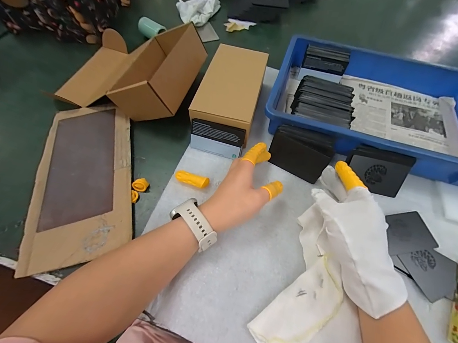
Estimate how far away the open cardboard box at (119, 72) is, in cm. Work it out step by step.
Endpoints: (56, 91), (193, 82)
Real span ~ 25.3 cm
Span in the image = sqrt((193 - 56)**2 + (91 - 82)**2) = 137 px
Focal length ~ 200 px
Distance = focal length * real span / span in the image = 200 * 25.3 / 137 = 36.9 cm
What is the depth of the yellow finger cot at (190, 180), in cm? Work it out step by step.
Endpoints: (174, 174), (208, 184)
Real span ~ 5.4 cm
Span in the image = sqrt((208 - 174)**2 + (184 - 174)**2) = 35 px
Distance = focal length * real span / span in the image = 200 * 5.4 / 35 = 30.9 cm
